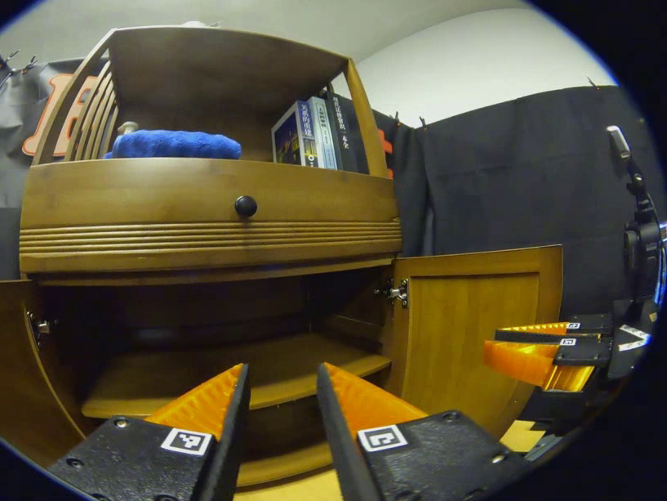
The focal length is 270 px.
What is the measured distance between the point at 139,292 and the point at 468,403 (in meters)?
0.68

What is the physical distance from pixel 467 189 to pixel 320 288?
2.875 feet

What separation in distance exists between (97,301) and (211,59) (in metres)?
0.69

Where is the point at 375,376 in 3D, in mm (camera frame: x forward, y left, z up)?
(460, -93, -279)

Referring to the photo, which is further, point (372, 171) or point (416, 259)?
point (372, 171)

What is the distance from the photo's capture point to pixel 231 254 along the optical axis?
10.29 inches

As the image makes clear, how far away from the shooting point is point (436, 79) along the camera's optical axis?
1151mm

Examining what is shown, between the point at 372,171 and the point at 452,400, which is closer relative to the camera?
the point at 452,400

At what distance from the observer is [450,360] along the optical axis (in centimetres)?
32.2

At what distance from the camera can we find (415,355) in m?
0.37

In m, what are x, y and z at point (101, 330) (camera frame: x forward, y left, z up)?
(0.368, 0.479, -0.205)

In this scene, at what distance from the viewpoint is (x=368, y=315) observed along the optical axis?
465 millimetres

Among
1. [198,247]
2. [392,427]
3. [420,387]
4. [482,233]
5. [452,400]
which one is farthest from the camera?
[482,233]

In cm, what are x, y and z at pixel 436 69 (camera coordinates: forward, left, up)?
(115.3, -71.7, 122.2)

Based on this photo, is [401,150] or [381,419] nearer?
[381,419]

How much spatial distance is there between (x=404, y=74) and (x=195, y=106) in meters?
1.43

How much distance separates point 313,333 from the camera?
0.60 m

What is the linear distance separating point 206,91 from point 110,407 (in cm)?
80.4

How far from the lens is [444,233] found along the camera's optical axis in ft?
3.52

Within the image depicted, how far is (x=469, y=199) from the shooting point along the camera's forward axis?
1031mm

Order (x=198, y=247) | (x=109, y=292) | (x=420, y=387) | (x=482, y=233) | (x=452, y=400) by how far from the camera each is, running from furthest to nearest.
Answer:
(x=482, y=233) → (x=109, y=292) → (x=420, y=387) → (x=452, y=400) → (x=198, y=247)

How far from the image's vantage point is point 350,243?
35.1 centimetres

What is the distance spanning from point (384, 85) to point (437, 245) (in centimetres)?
131.0
